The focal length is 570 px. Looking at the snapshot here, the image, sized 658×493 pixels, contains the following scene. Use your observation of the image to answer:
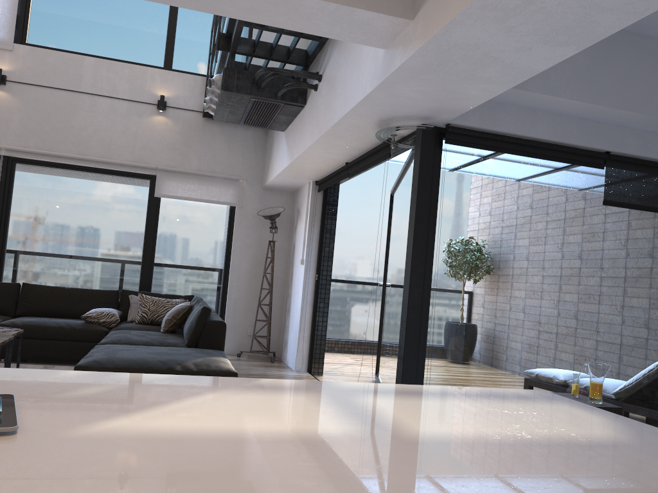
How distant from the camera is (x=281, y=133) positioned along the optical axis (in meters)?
5.96

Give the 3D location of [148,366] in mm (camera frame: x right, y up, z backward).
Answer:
(-1131, -701, -3576)

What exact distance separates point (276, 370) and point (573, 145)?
364 centimetres

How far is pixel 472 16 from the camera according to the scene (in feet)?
7.22

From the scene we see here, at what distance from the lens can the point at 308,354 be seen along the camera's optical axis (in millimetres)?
6095

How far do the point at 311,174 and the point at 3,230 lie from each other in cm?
349

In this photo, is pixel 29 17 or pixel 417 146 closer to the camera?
pixel 417 146

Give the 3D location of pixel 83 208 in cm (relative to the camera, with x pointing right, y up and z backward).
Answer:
(-281, 53, -653)

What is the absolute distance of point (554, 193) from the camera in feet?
13.1

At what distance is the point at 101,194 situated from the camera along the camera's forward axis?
6.59 m

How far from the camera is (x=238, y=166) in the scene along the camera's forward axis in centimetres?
693

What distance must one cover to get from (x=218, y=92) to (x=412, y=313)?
8.81ft

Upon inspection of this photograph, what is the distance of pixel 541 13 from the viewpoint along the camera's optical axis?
2.13 meters

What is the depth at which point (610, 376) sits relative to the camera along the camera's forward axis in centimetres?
407

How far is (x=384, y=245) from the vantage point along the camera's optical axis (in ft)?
145

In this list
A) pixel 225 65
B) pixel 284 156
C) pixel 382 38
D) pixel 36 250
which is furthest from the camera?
pixel 36 250

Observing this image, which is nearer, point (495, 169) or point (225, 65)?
point (495, 169)

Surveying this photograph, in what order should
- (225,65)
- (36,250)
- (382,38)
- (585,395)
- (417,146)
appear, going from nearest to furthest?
(382,38)
(417,146)
(585,395)
(225,65)
(36,250)

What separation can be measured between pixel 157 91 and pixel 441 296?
181 inches

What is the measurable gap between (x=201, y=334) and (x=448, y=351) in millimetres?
2030

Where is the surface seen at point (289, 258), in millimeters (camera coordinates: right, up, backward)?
(-482, -38, -6944)

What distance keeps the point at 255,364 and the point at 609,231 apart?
12.5 ft

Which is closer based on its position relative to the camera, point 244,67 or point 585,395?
point 585,395
